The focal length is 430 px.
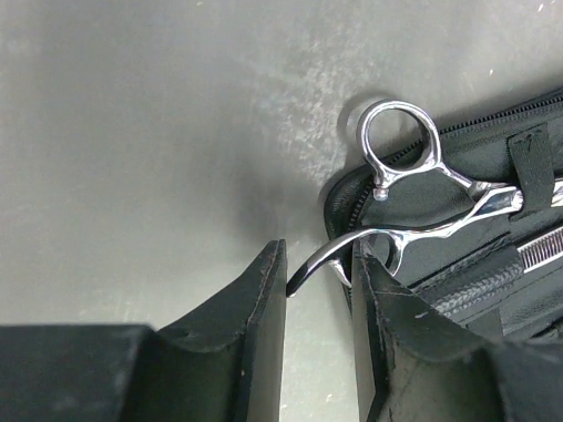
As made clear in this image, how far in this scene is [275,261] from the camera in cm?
12.3

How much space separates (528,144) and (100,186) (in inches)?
5.97

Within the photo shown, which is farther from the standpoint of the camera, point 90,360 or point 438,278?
point 438,278

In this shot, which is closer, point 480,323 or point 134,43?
point 134,43

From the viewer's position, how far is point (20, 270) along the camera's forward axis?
13.5cm

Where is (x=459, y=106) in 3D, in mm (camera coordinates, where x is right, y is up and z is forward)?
(66, 38, 153)

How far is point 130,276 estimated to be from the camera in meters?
0.145

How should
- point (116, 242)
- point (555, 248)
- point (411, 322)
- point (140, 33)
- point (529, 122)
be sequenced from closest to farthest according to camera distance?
point (411, 322)
point (140, 33)
point (116, 242)
point (529, 122)
point (555, 248)

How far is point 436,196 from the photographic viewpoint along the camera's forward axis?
6.23 inches

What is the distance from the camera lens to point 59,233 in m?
0.133

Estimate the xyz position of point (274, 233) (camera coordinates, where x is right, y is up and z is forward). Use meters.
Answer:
(-0.002, -0.008, 0.154)

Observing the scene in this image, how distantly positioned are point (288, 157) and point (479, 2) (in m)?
0.083

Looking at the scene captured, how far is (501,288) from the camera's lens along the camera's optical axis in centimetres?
18.7

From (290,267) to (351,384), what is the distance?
0.255 feet

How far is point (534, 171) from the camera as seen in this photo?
161mm

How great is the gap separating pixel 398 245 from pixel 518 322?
101mm

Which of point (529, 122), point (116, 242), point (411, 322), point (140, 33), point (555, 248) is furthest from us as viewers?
point (555, 248)

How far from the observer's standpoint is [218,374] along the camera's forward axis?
0.053 m

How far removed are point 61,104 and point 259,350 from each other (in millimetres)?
85

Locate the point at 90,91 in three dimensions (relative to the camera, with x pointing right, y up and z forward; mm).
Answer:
(-51, 32, 119)

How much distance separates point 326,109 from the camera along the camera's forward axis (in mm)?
140

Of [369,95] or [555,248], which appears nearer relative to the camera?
[369,95]

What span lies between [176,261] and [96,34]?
7.3cm
